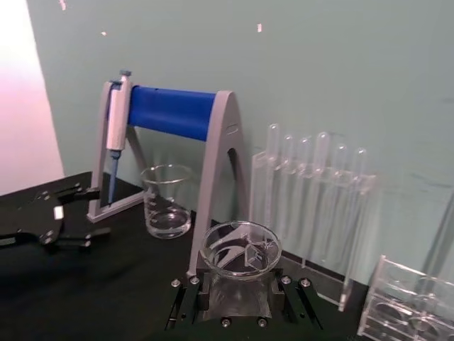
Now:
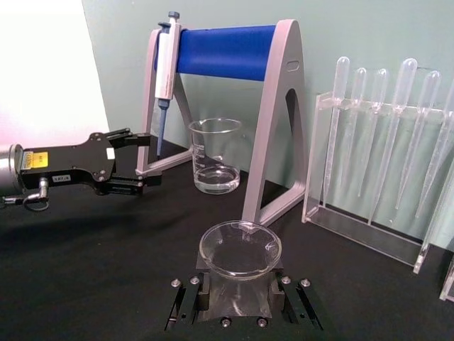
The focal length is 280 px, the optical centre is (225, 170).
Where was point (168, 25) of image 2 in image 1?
[120, 83]
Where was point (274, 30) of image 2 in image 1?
[214, 99]
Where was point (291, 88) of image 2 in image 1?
[231, 147]
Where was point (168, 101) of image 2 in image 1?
[120, 151]
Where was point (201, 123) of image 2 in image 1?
[153, 169]
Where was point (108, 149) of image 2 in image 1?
[56, 208]
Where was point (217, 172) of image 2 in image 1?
[169, 215]
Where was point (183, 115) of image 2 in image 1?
[136, 158]
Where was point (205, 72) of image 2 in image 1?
[155, 127]
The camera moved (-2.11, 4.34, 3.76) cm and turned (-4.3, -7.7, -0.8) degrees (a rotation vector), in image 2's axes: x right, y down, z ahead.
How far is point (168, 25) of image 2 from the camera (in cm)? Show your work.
In image 1: (120, 83)
Lens distortion: small
Corrected for the turn = (120, 83) rotated by (4.3, 7.7, 0.8) degrees = (160, 62)
Disparity in y = 62 - 25 = 37 px
Pixels from centre = 62 - 170 = -108 px
Depth = (focal length * move down - pixels from centre * move ahead) / disparity = (280 * 4.34 - (-108) * 3.76) / 37 = (1215.2 - (-406.08)) / 37 = 1621.28 / 37 = 43.8 cm
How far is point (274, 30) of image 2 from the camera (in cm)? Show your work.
In image 1: (214, 99)
Lens distortion: small
Corrected for the turn = (214, 99) rotated by (4.3, 7.7, 0.8) degrees = (253, 76)
Disparity in y = 76 - 30 = 46 px
Pixels from centre = 76 - 170 = -94 px
Depth = (focal length * move down - pixels from centre * move ahead) / disparity = (280 * 4.34 - (-94) * 3.76) / 46 = (1215.2 - (-353.44)) / 46 = 1568.64 / 46 = 34.1 cm
